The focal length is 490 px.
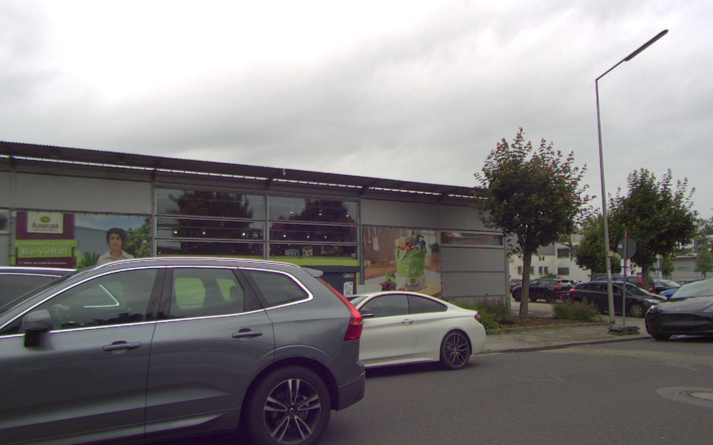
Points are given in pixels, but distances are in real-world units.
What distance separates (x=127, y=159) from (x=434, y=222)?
39.4 feet

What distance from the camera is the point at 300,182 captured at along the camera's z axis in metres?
17.5

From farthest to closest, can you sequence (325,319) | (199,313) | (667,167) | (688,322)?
(667,167) > (688,322) > (325,319) > (199,313)

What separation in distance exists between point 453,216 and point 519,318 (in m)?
5.77

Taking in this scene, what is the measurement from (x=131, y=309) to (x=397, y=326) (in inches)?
198

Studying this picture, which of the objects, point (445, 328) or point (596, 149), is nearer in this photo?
point (445, 328)

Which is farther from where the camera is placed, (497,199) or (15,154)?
(497,199)

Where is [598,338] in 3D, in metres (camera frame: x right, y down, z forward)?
(6.32, 2.96, 13.24)

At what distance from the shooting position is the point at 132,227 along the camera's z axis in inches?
571

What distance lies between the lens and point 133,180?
14.7 m

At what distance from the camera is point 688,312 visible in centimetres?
1249

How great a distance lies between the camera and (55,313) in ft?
10.9

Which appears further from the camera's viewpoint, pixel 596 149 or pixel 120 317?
pixel 596 149

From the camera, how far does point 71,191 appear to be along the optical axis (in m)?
13.8

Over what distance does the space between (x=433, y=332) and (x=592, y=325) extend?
958 centimetres

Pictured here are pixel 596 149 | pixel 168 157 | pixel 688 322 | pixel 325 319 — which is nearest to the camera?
pixel 325 319

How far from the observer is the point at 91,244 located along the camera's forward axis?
13.9 meters

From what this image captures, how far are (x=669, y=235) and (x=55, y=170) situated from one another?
25.3 m

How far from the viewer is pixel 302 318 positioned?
13.7ft

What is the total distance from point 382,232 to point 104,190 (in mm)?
9925

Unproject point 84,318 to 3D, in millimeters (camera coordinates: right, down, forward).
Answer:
(-1838, 622, 3157)

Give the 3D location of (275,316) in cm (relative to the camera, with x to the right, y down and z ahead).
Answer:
(-69, 77, 410)

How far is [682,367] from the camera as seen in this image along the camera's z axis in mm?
7954
